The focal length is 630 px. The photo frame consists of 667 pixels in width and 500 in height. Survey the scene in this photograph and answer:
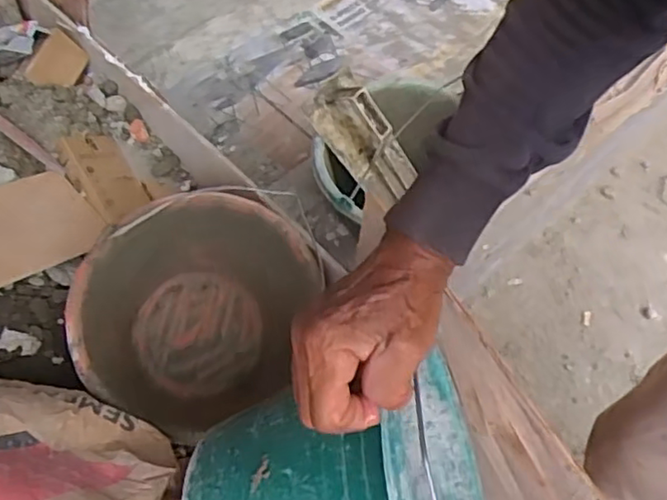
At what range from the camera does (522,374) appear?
107.3 cm

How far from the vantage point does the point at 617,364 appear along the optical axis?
1.078 metres

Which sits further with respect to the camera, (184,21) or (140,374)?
(184,21)

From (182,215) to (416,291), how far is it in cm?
36.9

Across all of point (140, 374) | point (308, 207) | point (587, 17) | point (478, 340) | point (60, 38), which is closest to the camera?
point (587, 17)

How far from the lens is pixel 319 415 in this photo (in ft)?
1.132

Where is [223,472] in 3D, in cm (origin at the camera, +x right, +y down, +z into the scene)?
(-7.4, 15.0, 42.6)

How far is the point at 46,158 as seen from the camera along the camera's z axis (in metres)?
0.742

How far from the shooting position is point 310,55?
1227 mm

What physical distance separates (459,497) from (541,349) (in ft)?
1.945

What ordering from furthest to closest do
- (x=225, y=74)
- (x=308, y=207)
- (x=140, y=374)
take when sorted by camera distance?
(x=225, y=74), (x=308, y=207), (x=140, y=374)

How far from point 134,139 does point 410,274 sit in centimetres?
57.2

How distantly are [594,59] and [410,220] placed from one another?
137 millimetres

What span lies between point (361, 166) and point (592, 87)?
1.865 ft

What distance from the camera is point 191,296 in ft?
2.509

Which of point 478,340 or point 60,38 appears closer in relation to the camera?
point 478,340

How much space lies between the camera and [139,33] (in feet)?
4.087

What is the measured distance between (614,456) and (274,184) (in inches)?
26.78

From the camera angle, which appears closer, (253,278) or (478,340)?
(478,340)

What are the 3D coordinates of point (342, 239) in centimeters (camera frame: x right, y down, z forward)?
(1.4, -1.7, 102.7)

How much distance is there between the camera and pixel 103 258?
61.7 centimetres

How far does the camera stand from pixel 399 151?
3.179 ft

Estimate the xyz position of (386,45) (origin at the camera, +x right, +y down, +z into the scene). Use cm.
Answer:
(10.4, -40.0, 123.9)
